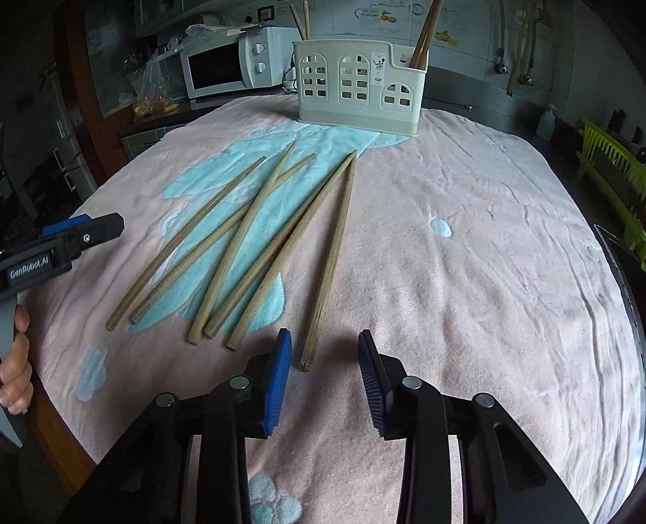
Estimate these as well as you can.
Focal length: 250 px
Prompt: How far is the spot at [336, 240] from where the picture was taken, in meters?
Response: 0.175

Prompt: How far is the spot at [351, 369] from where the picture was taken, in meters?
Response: 0.117

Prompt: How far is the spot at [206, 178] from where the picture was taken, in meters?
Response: 0.251

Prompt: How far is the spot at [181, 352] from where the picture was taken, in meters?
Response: 0.123

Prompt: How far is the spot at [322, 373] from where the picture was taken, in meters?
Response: 0.116

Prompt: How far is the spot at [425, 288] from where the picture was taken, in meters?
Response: 0.148

